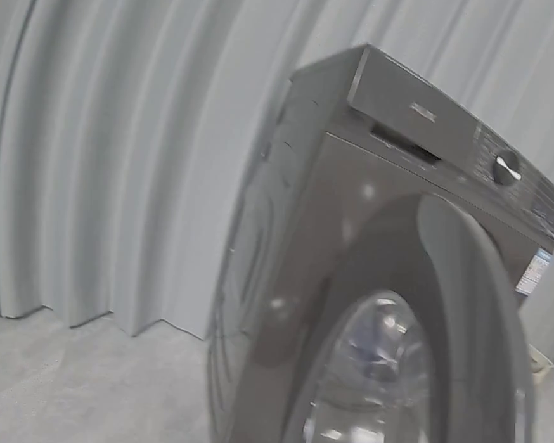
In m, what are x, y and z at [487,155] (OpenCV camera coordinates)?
(0.321, -0.120, 0.456)

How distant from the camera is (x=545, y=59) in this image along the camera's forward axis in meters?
0.951

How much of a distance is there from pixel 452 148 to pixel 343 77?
18.6 cm

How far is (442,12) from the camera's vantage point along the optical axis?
2.794ft

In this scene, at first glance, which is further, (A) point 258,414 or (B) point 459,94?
(B) point 459,94

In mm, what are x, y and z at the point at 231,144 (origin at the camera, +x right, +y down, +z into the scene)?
(-123, -204, 902)

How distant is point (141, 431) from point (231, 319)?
0.362 meters

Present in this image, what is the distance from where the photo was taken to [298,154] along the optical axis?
0.492 m

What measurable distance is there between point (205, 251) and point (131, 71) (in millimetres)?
517

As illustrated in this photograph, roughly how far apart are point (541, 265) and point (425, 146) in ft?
1.449

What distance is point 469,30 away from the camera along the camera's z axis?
907 millimetres

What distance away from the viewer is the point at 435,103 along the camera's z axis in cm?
42.2

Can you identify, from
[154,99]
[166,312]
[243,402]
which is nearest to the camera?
[243,402]

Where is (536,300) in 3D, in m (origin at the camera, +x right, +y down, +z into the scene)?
(1.420, 0.383, 1.409)

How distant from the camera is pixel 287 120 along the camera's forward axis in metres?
0.658

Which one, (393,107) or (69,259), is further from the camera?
(69,259)

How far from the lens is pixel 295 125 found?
58.0cm

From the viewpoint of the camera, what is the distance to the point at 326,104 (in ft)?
1.428

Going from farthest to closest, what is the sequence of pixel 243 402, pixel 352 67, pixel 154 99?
pixel 154 99
pixel 243 402
pixel 352 67

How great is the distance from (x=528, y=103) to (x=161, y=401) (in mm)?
1574

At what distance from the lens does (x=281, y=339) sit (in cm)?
50.1

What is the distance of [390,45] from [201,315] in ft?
3.294

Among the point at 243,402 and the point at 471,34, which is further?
the point at 471,34
